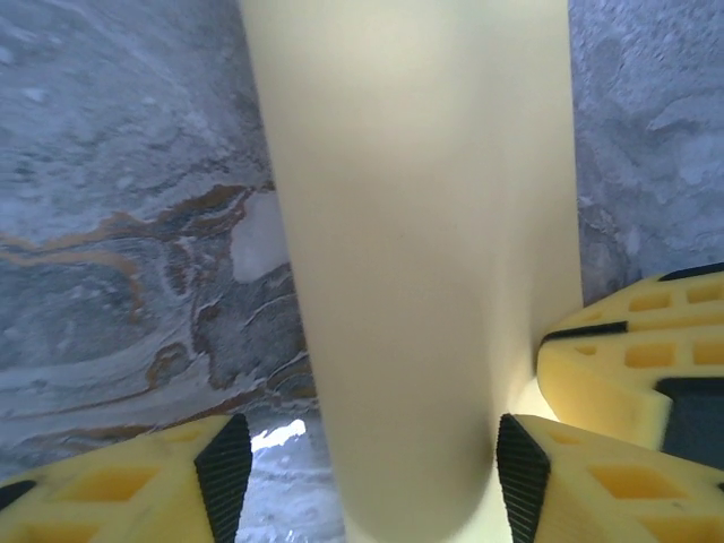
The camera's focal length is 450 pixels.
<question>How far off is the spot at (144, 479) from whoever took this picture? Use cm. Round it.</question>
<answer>Roughly 7cm.</answer>
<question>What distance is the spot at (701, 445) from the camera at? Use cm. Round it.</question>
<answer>Looks like 8cm.</answer>
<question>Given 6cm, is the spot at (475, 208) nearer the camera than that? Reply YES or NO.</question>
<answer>NO.</answer>
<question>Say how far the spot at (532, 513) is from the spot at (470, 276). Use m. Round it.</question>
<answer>Around 0.05m, point to point.</answer>
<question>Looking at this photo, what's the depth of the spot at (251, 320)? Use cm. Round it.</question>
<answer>The camera is 9cm from the spot at (251, 320).</answer>
